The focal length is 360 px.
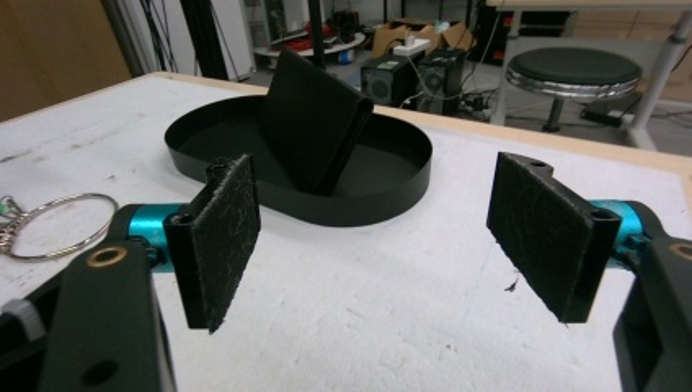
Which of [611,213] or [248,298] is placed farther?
[248,298]

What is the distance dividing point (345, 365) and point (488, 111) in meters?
1.922

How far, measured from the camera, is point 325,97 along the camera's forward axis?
31.3 cm

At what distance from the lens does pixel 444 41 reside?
2.434m

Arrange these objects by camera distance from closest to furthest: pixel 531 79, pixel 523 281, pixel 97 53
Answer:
1. pixel 523 281
2. pixel 531 79
3. pixel 97 53

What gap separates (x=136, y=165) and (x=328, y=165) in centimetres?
23.5

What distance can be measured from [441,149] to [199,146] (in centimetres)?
27.4

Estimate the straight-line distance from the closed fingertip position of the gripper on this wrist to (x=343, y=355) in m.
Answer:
0.115

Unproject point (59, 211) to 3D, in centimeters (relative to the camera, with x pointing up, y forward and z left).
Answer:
(-1.4, 32.7, 26.6)

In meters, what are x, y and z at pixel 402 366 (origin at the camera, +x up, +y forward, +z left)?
(-0.090, 0.187, -0.031)

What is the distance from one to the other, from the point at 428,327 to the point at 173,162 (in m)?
0.299

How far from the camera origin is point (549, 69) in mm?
892

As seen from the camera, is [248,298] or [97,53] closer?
[248,298]

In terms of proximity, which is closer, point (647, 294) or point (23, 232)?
point (647, 294)

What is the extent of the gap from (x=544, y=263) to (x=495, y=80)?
252.0 cm

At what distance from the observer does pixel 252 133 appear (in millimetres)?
435

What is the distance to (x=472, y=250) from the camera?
0.251 meters

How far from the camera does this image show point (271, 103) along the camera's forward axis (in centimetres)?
40.9

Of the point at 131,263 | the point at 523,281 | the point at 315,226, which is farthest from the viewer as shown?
the point at 315,226

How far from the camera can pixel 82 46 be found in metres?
1.555

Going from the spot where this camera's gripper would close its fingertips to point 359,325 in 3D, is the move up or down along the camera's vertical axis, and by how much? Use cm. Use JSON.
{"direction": "down", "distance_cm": 6.8}

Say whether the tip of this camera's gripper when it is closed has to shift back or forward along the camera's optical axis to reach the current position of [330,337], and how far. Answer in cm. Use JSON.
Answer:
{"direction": "forward", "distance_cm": 9.2}

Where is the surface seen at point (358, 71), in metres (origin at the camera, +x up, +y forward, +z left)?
(0.975, 2.747, -0.104)

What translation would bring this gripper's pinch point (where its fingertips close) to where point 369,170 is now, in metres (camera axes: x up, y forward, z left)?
(0.034, 0.236, -0.015)

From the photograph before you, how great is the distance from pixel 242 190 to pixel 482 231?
0.217 meters

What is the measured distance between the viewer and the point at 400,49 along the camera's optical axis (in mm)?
1723

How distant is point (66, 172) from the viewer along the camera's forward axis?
1.267 ft
